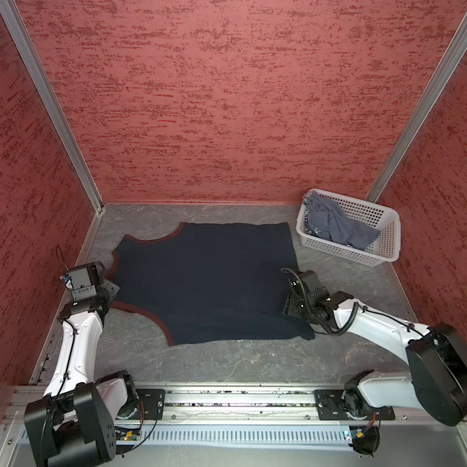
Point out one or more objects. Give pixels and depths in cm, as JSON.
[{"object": "grey blue tank top", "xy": [323, 218], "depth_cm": 103.7}, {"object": "white plastic laundry basket", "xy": [350, 228], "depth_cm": 109.3}]
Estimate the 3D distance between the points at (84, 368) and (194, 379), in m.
0.423
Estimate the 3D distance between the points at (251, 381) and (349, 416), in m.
0.261
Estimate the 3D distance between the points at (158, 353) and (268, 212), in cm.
70.6
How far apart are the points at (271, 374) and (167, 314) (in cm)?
35.3
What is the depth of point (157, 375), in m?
0.802
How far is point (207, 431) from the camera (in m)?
0.718
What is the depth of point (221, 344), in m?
0.861
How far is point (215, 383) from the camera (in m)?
0.799
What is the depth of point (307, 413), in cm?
74.7
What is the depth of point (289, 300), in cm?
82.6
